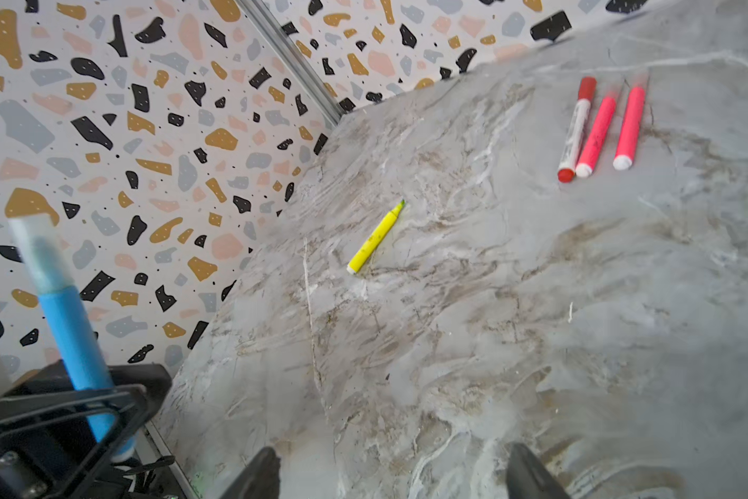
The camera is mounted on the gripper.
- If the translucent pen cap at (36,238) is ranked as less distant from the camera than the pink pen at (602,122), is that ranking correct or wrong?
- correct
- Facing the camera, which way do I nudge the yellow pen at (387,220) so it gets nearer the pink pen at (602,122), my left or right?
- left
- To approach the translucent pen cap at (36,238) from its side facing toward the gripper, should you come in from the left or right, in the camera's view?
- right
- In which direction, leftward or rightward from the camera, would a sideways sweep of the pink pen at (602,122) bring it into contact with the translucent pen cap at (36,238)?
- leftward
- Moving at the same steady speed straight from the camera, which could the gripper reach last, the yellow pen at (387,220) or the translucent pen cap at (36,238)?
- the yellow pen
